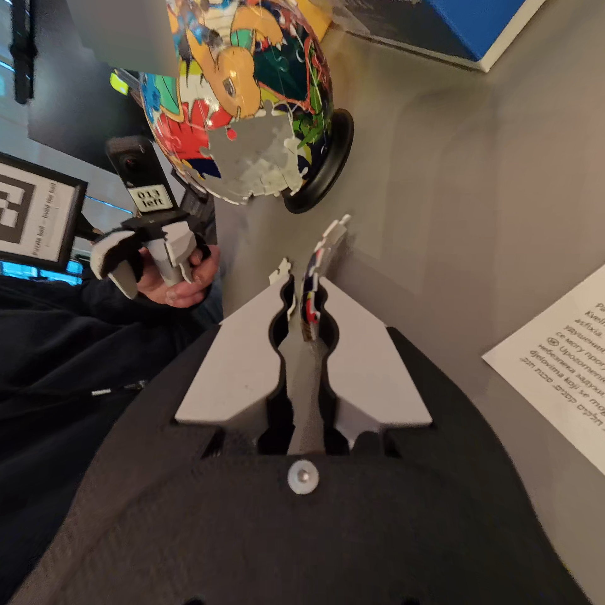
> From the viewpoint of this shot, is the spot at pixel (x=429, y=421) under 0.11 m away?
yes
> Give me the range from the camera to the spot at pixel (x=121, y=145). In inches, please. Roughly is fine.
10 in
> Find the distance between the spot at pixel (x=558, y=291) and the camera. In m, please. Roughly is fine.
0.09 m
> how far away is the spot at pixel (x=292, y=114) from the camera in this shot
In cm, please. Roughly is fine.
15 cm
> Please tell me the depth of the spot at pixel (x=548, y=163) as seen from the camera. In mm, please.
96 mm
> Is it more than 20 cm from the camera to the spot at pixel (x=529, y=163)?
no
